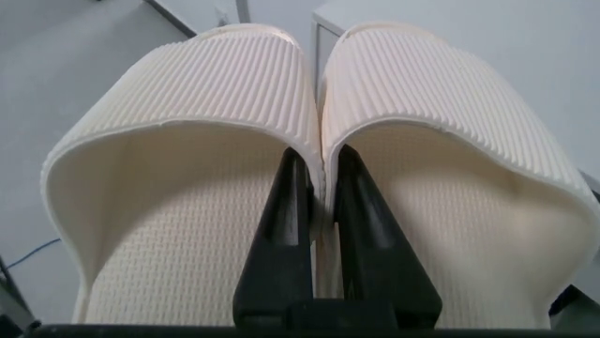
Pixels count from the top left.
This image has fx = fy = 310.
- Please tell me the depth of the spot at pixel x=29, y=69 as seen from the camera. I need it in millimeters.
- 1643 mm
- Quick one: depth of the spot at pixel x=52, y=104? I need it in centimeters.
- 151.5 cm
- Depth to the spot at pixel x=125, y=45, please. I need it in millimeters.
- 1660 mm
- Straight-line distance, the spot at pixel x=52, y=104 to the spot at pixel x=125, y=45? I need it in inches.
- 18.3 in
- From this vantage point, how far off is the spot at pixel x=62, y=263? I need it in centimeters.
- 115.2 cm
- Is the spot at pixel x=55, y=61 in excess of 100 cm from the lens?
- yep
